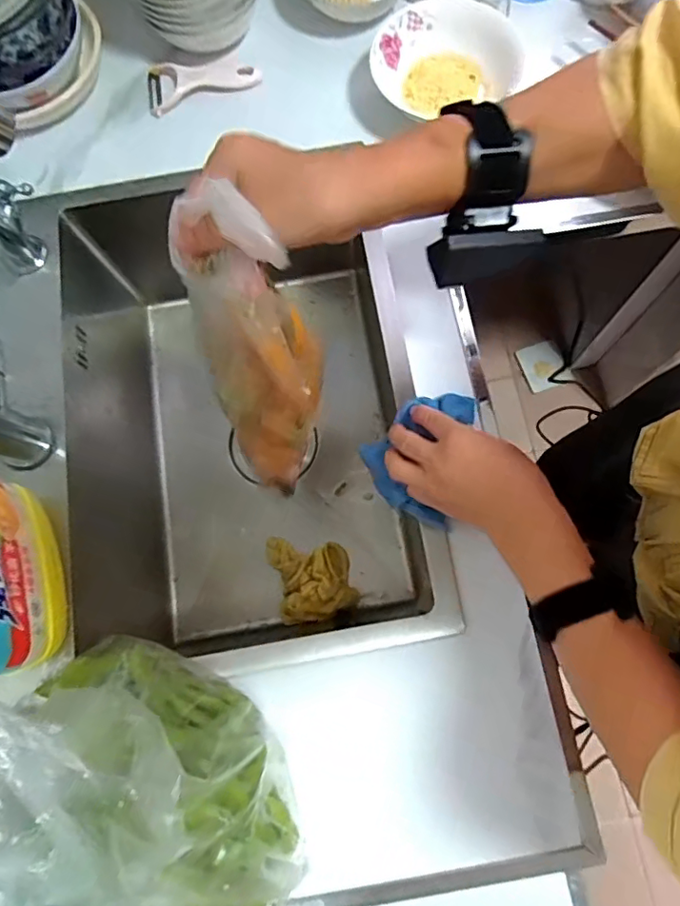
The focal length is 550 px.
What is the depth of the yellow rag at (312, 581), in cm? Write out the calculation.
Edges: (268, 561), (350, 561)
Real size ≈ 9.7 cm
Apparent size = 350 - 268 = 82 px
Distance = focal length · real size / apparent size = 550 · 9.7 / 82 = 65.1 cm
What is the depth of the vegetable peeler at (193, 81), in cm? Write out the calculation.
Edges: (148, 105), (259, 70)
Real size ≈ 12.8 cm
Apparent size = √((259 - 148)² + (105 - 70)²) = 116 px
Distance = focal length · real size / apparent size = 550 · 12.8 / 116 = 60.7 cm
